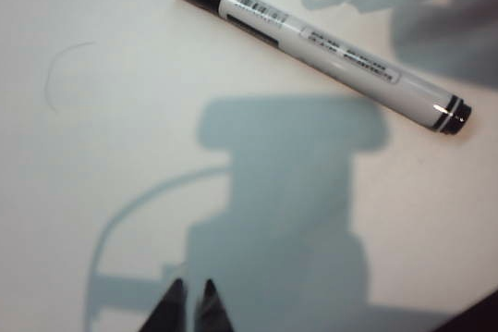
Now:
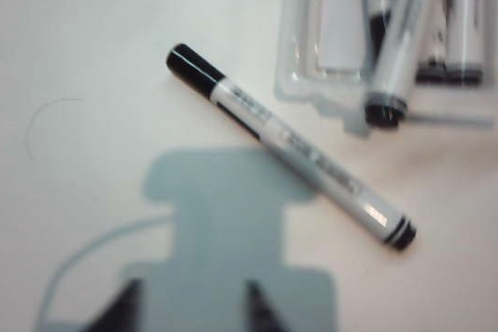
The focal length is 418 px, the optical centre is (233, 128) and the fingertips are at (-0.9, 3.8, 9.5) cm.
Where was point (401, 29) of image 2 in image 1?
out of view
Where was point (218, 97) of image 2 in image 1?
[227, 10]
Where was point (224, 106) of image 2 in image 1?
[235, 18]
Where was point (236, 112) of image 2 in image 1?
[249, 21]
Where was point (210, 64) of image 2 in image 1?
out of view
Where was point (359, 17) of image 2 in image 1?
out of view
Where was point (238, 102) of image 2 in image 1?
[250, 11]
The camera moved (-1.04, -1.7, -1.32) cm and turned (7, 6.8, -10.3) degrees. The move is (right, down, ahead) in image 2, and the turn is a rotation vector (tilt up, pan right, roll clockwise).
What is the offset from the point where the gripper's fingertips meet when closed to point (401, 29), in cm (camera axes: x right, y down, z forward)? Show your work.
Same point in image 1: out of view, so can't triangulate
Depth by eye ≈ 16.7 cm
Right of the camera = (x - centre x) × depth / focal length = (401 - 233) × 16.7 / 418 = 6.7 cm
Down from the camera = (y - centre y) × depth / focal length = (29 - 128) × 16.7 / 418 = -4.0 cm
From the fingertips = (right, down, depth) - fingertips = (6.7, -4.0, 16.7) - (-0.9, 3.8, 9.5) = (7.6, -7.8, 7.2) cm
Between the fingers? no
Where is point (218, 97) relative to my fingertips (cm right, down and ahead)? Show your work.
Same point in image 1: (227, 10)
Lens distortion: small
With the camera's turn undone = (227, 10) rotated by (-7, -6.8, 10.3) degrees = (194, 59)
Disparity in y = 59 - 97 = -38 px
Pixels from centre = 59 - 128 = -69 px
Depth = (focal length × move down - pixels from centre × move ahead) / disparity = (418 × (-1.7) - (-69) × (-1.32)) / (-38) = (-710.6 - 91.08) / (-38) = -801.68 / (-38) = 21.1 cm
Right of the camera = (x - centre x) × depth / focal length = (218 - 233) × 21.1 / 418 = -0.8 cm
Down from the camera = (y - centre y) × depth / focal length = (97 - 128) × 21.1 / 418 = -1.6 cm
From the fingertips = (right, down, depth) - fingertips = (-0.8, -1.6, 21.1) - (-0.9, 3.8, 9.5) = (0.1, -5.4, 11.6) cm
Between the fingers? no
